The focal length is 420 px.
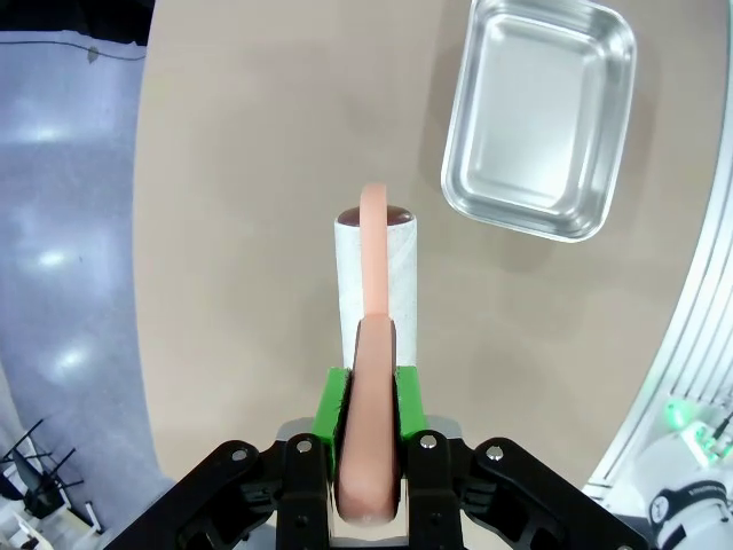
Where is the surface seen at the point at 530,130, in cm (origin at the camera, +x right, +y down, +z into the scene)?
(13.8, -12.6, 31.2)

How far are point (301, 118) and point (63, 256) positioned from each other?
2.07 metres

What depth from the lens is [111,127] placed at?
1.46 meters

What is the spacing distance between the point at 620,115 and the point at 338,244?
0.23 metres

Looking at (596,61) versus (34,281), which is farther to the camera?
(34,281)

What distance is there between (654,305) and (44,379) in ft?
10.29

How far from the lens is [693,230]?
0.961 feet

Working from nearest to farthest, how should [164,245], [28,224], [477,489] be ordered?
[477,489] → [164,245] → [28,224]

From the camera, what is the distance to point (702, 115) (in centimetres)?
26.0

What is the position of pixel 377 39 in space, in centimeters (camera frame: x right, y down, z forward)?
(1.1, -21.1, 32.2)

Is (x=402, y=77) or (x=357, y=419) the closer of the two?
(x=357, y=419)

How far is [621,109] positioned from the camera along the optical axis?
251mm

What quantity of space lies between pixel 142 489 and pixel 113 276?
4.843ft

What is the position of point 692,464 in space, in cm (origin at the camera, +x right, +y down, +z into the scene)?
(45.2, 25.3, 40.7)

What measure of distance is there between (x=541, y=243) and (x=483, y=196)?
6.5 cm

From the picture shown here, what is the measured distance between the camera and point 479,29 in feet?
0.89

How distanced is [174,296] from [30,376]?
2878 mm

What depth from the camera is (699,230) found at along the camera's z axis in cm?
29.1

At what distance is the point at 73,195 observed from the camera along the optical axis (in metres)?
1.63

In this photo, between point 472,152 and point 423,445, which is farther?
point 472,152

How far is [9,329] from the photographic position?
85.33 inches

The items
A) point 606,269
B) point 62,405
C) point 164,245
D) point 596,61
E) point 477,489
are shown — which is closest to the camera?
point 477,489

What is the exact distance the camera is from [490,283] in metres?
0.36
